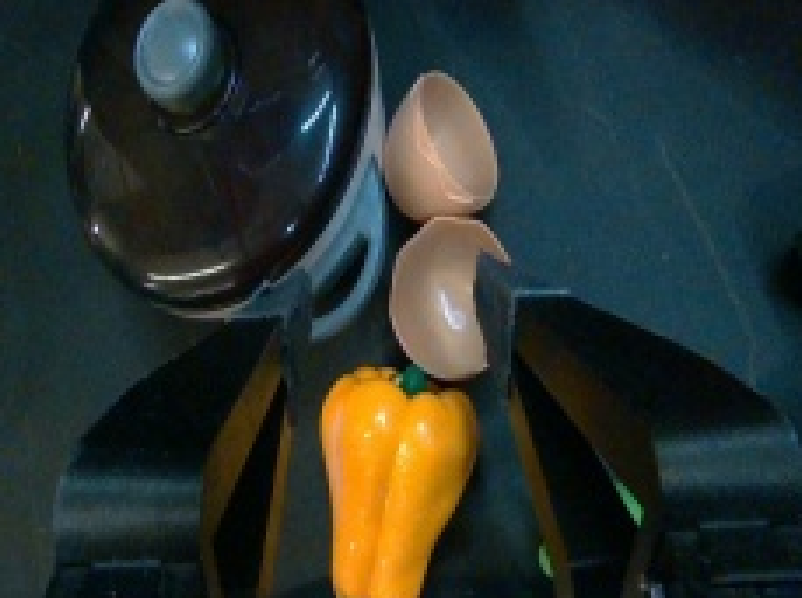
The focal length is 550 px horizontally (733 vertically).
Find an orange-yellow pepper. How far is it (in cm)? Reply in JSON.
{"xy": [401, 463], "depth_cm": 16.9}
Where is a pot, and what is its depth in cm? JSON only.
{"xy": [225, 127], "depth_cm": 17.3}
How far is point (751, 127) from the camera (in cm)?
20.7
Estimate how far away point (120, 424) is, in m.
0.082
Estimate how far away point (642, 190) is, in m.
0.211
